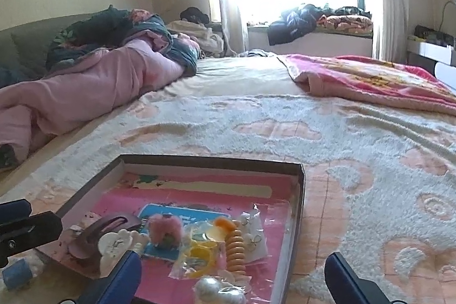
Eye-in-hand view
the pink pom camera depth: 25.0 cm
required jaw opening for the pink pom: 3.6 cm
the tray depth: 35.1 cm
